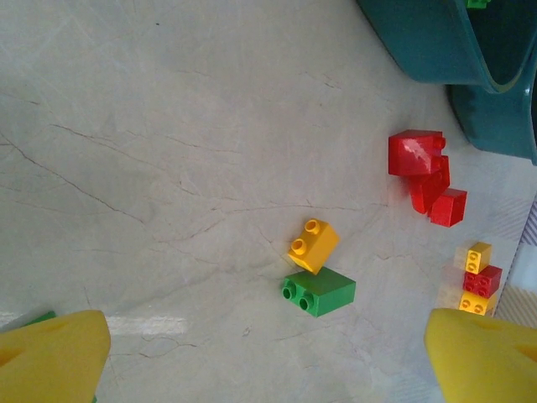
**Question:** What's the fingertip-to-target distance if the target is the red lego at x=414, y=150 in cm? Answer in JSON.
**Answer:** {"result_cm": 21.9}

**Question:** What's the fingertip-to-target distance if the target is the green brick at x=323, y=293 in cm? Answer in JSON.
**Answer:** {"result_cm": 12.1}

